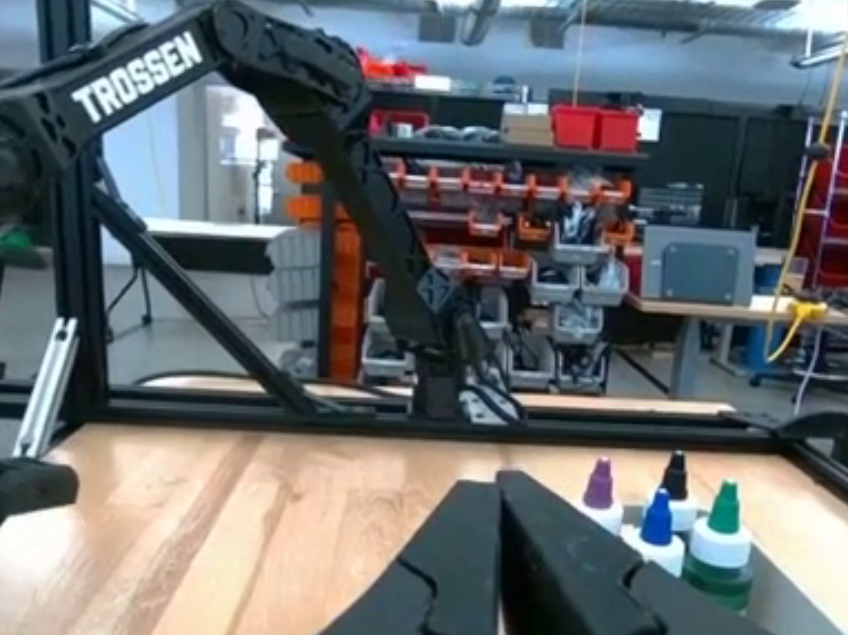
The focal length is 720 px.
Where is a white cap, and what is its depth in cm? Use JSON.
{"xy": [720, 549], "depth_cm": 34.1}
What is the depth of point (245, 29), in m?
0.48
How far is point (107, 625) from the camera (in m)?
0.41
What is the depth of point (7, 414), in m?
0.72
